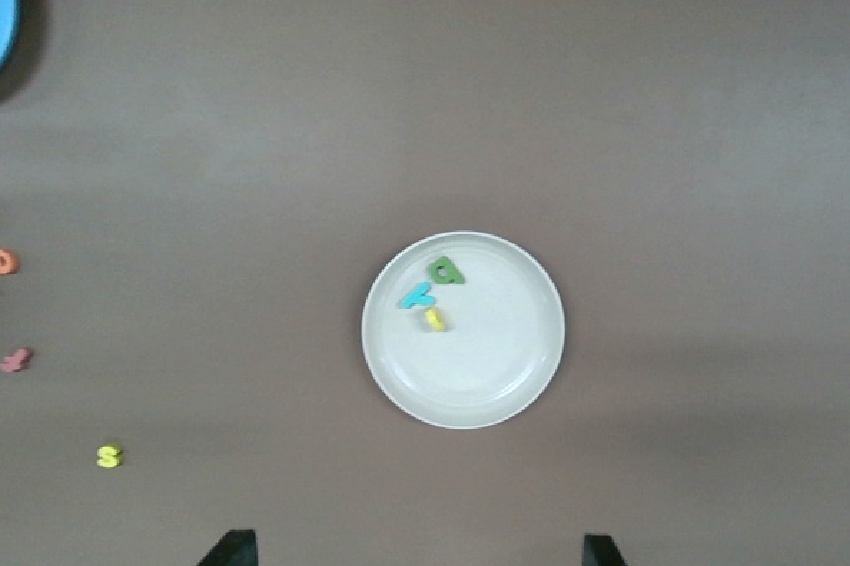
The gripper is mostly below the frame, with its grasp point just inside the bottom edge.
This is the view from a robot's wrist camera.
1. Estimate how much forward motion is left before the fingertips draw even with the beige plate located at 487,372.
About 0.410 metres.
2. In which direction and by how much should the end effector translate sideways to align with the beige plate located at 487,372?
Right 0.041 metres.
